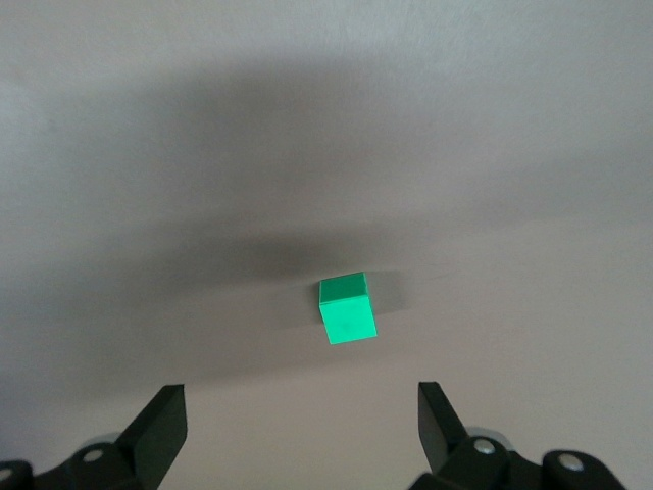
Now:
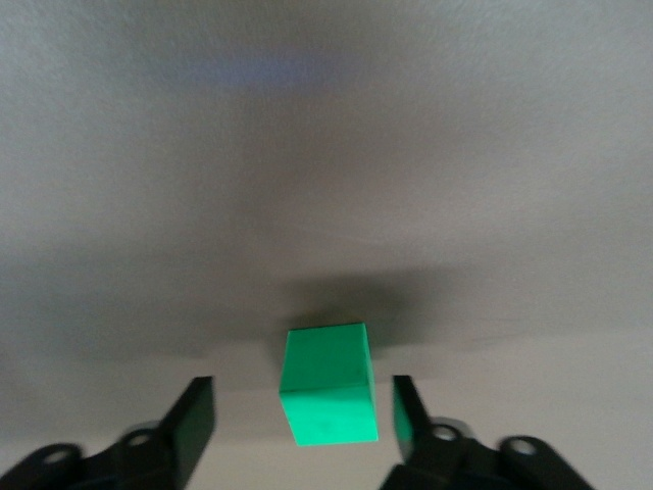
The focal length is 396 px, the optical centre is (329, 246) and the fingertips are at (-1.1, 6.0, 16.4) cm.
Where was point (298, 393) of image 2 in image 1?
[331, 302]
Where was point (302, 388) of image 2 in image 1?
[332, 301]
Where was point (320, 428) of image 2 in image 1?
[343, 328]
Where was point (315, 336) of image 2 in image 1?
[336, 280]
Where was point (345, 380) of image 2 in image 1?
[355, 295]
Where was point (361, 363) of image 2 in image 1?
[364, 288]
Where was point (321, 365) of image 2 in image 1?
[341, 291]
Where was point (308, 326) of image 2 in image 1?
[331, 277]
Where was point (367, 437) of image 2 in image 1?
[370, 333]
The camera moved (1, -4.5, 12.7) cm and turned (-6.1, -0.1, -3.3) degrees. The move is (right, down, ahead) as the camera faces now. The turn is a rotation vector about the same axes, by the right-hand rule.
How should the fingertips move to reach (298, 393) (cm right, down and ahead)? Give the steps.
Same point in image 1: (331, 302)
Lens distortion: small
Without the rotation = (331, 302) rotated by (6.1, 0.1, 3.3) degrees = (330, 260)
Shift in y = 260 - 393 = -133 px
Pixels from centre = 260 - 246 = 14 px
Depth = (focal length * move down - pixels from centre * move ahead) / shift = (396 * (-4.5) - 14 * 12.7) / (-133) = (-1782 - 177.8) / (-133) = -1959.8 / (-133) = 14.7 cm
Right of the camera = (x - centre x) * depth / focal length = (298 - 329) * 14.7 / 396 = -1.2 cm
Down from the camera = (y - centre y) * depth / focal length = (393 - 246) * 14.7 / 396 = 5.5 cm
From the fingertips = (right, down, depth) - fingertips = (-1.2, 5.5, 14.7) - (-1.1, 6.0, 16.4) = (-0.1, -0.5, -1.7) cm
If I closed now, would that point be between the fingertips? yes
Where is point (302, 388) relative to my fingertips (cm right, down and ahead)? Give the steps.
Same point in image 1: (332, 301)
Lens distortion: small
Without the rotation = (332, 301) rotated by (6.1, 0.1, 3.3) degrees = (331, 259)
Shift in y = 259 - 388 = -129 px
Pixels from centre = 259 - 246 = 13 px
Depth = (focal length * move down - pixels from centre * move ahead) / shift = (396 * (-4.5) - 13 * 12.7) / (-129) = (-1782 - 165.1) / (-129) = -1947.1 / (-129) = 15.1 cm
Right of the camera = (x - centre x) * depth / focal length = (302 - 329) * 15.1 / 396 = -1.0 cm
Down from the camera = (y - centre y) * depth / focal length = (388 - 246) * 15.1 / 396 = 5.4 cm
From the fingertips = (right, down, depth) - fingertips = (-1.0, 5.4, 15.1) - (-1.1, 6.0, 16.4) = (0.1, -0.6, -1.3) cm
If I closed now, would that point be between the fingertips? yes
